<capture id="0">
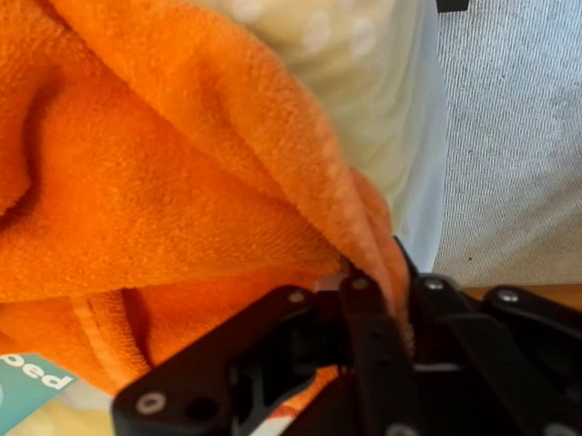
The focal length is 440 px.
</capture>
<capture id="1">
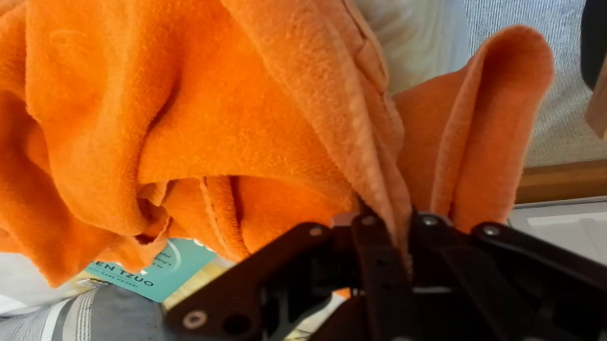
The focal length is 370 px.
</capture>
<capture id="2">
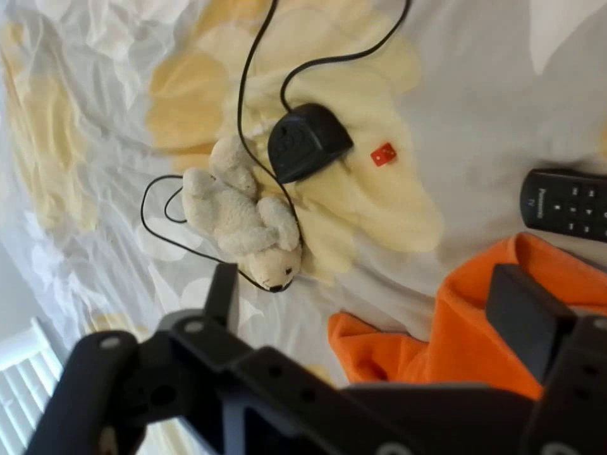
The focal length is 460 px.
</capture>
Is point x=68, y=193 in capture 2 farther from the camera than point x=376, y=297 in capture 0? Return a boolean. true
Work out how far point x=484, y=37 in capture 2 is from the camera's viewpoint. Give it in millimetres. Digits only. 364
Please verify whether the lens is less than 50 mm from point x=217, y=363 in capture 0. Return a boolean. false
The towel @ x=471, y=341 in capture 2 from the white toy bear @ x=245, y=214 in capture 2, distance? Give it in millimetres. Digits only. 264
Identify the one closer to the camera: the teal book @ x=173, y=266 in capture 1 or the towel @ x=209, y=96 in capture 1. towel
